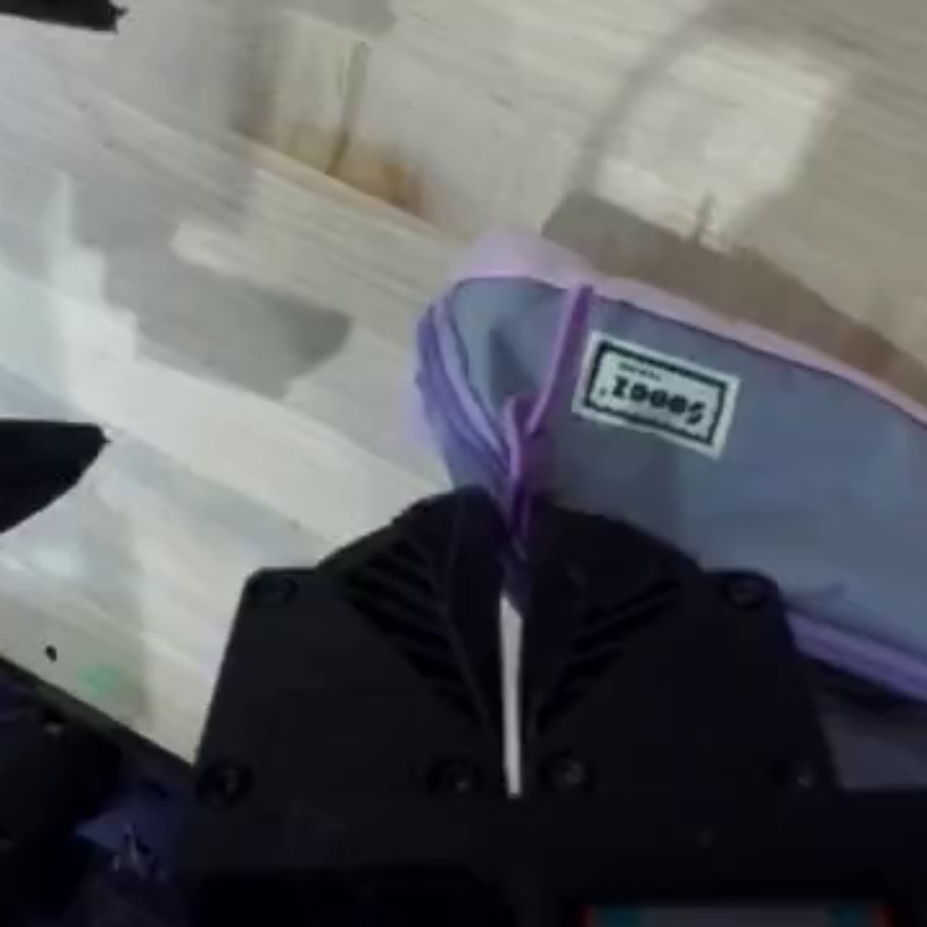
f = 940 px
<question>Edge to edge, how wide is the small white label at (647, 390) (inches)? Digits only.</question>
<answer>0.7</answer>
